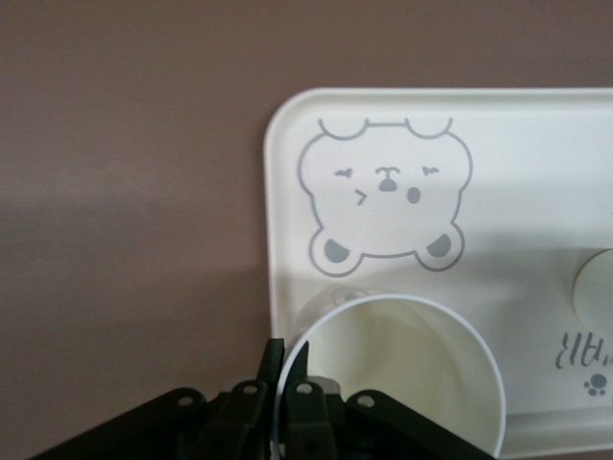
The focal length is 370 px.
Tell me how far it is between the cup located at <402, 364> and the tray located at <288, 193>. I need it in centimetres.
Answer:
about 11.5 cm
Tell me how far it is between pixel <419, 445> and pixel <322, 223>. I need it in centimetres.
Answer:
about 13.5 cm
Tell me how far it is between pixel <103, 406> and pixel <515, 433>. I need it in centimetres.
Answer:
about 25.2 cm
